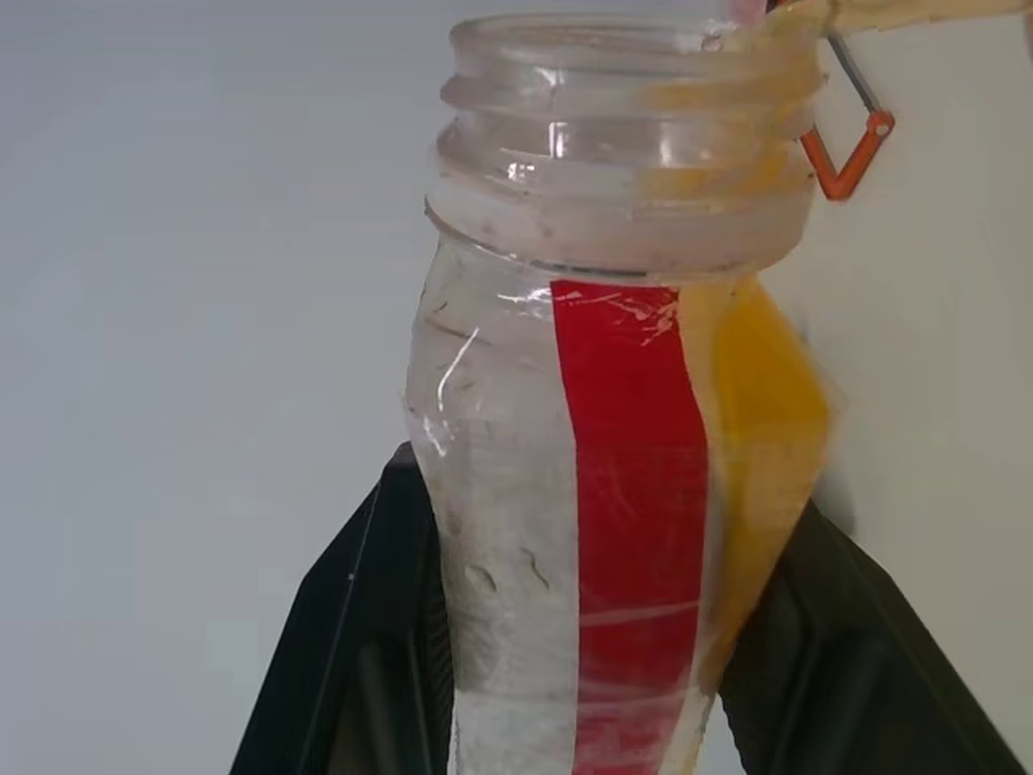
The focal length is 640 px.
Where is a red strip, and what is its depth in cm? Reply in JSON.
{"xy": [639, 435], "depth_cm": 6.2}
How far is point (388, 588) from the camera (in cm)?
6.3
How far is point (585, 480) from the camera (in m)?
0.062
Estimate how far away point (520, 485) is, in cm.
6.4
